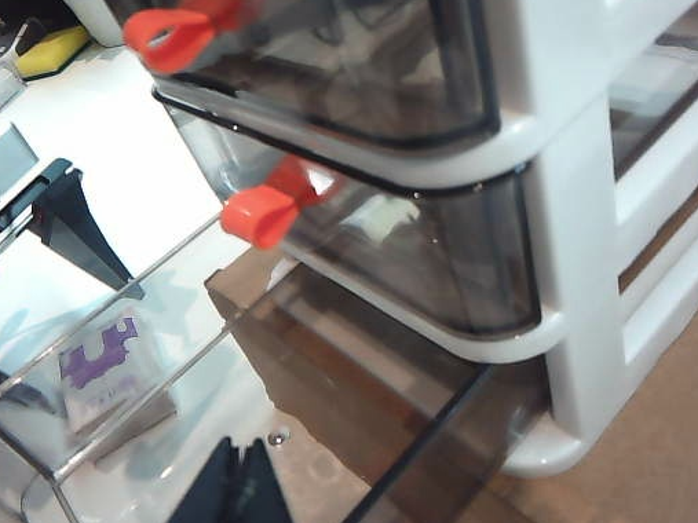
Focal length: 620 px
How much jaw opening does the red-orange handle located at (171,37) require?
0.7 in
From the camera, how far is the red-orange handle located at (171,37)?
5.0 in
